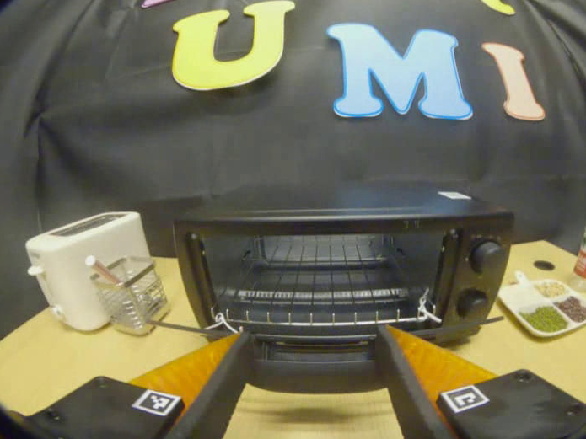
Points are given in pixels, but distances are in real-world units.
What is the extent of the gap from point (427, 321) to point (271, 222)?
23.0 centimetres

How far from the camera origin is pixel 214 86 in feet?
1.848

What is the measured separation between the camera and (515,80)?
50.1 centimetres

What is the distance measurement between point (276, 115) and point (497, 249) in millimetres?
539

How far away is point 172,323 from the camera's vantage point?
390 millimetres

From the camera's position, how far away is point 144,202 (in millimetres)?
639

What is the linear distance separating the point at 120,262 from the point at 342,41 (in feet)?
2.437

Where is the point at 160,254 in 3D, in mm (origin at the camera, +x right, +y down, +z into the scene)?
(-370, 114, 685)

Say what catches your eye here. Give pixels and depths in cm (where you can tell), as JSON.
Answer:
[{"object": "pale wooden table", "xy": [21, 359]}, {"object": "clear glass holder", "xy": [131, 296]}, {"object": "white toaster", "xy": [84, 266]}, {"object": "black electric oven", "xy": [341, 220], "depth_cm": 24.2}]

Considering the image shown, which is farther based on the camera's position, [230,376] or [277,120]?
[277,120]

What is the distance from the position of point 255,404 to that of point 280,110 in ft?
2.051

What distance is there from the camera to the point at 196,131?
0.591 metres

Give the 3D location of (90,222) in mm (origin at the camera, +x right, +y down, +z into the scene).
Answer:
(-390, 9, 412)

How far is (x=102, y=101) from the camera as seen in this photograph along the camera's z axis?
0.566 meters

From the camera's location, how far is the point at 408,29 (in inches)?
20.01

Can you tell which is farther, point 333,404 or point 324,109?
point 324,109

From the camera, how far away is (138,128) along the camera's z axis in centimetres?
58.6

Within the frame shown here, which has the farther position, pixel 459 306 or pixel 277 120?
pixel 277 120
